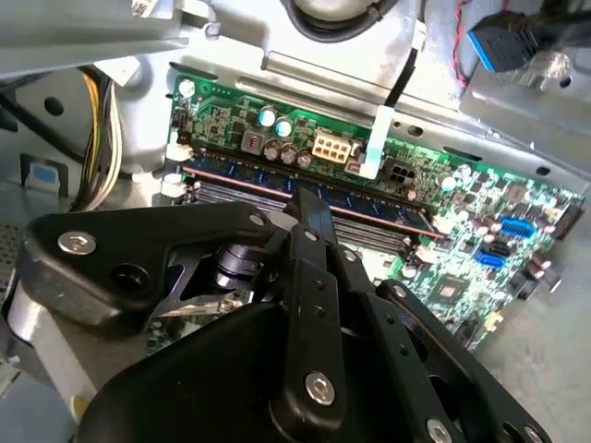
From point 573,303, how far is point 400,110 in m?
0.153

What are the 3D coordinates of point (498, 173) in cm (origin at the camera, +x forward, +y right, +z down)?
(20.9, 11.7, -2.7)

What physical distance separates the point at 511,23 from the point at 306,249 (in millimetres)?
117

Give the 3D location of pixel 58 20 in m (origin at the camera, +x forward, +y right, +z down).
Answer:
(0.084, -0.055, -0.047)

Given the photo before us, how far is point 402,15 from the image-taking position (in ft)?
0.597

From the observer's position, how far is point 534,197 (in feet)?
0.699

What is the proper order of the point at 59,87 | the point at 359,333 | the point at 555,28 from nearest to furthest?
1. the point at 359,333
2. the point at 555,28
3. the point at 59,87

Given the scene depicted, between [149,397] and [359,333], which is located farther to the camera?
[359,333]

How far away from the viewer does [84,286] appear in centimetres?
6.3

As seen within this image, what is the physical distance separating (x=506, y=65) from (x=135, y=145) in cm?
19.0

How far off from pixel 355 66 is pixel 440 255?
5.04 inches

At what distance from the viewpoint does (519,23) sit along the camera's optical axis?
133 millimetres

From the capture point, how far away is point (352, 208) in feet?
0.607

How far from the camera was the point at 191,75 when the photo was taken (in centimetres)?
18.3

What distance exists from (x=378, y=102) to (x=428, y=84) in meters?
0.029

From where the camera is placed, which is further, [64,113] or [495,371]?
[495,371]

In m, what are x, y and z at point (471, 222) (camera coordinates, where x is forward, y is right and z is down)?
(0.222, 0.108, 0.001)

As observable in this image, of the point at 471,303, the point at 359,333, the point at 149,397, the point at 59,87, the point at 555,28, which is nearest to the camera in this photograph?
the point at 149,397

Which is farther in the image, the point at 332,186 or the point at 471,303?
the point at 471,303

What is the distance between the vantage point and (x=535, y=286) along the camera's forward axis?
0.771 ft

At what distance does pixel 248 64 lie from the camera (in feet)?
0.606

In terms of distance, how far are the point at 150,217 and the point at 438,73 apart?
176 millimetres

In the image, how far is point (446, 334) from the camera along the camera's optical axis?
106 mm
